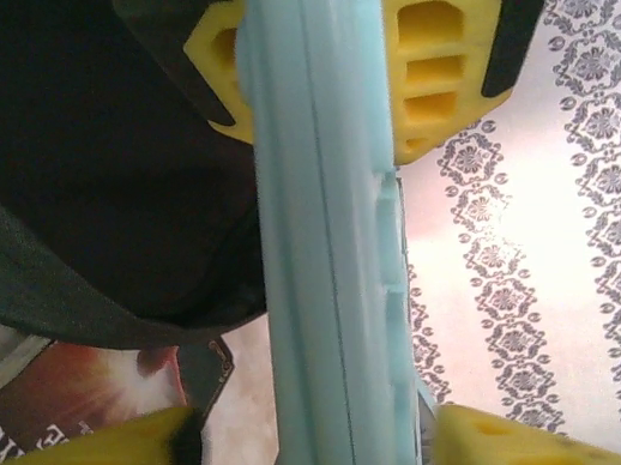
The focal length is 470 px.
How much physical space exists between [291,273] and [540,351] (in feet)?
1.990

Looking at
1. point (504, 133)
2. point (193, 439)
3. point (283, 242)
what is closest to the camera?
point (283, 242)

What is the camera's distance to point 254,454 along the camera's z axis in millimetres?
404

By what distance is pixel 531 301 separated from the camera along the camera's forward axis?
1.834 feet

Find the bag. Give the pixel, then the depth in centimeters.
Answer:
(86, 136), 23.8 centimeters

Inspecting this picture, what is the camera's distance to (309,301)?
0.061 metres

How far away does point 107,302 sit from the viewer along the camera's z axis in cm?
17.0

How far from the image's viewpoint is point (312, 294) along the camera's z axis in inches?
2.39

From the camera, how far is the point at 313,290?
61 mm

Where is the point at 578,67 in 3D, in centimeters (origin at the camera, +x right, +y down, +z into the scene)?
(26.4, -16.2, 46.4)

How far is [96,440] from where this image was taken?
2.91 inches

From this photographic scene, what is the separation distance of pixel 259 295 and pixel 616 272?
1.415ft

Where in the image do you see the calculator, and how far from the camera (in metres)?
(326,257), 0.060 metres

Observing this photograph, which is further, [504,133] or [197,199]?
[504,133]

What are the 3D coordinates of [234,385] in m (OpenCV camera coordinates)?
(-0.065, 0.132, 0.401)

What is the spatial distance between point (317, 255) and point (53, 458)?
51 millimetres

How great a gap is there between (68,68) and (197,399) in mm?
236

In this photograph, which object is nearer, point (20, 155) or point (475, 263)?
point (20, 155)

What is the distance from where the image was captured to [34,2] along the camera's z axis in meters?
0.210
